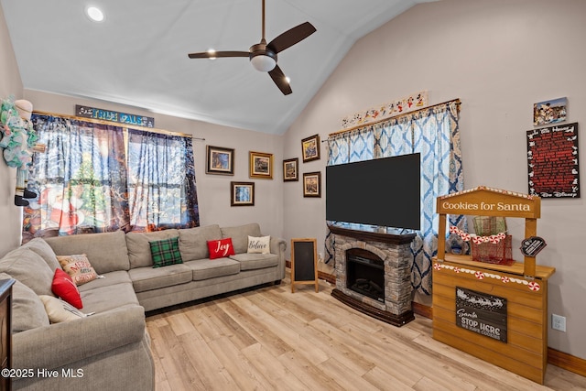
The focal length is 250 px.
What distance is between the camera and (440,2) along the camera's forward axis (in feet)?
9.32

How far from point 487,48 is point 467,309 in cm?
252

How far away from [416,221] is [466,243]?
0.53 meters

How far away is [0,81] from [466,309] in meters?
4.47

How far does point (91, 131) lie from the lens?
340cm

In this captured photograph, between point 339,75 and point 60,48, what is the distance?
3.57m

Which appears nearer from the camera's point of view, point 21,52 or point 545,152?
point 545,152

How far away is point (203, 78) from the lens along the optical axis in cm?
362

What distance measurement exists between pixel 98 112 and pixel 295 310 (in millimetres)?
3762

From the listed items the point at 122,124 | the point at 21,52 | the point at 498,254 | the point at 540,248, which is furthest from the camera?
the point at 122,124

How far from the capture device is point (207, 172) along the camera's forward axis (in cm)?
440

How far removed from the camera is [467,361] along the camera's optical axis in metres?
2.14

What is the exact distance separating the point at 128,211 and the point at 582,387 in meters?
4.98

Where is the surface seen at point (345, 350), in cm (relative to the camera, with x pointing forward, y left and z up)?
(231, -48, -142)

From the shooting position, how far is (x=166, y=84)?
11.6ft

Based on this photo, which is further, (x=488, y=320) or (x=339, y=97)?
(x=339, y=97)

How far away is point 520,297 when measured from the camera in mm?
1988

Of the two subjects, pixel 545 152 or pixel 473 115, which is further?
pixel 473 115

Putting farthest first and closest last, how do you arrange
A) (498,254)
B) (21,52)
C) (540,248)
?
(21,52)
(498,254)
(540,248)

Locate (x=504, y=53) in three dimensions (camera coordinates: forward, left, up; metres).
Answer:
(2.39, -2.01, 1.35)

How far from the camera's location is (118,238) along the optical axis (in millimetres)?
3287

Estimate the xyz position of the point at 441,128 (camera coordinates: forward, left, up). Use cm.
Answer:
(276, -163, 73)

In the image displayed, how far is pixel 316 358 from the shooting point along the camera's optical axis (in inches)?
86.5
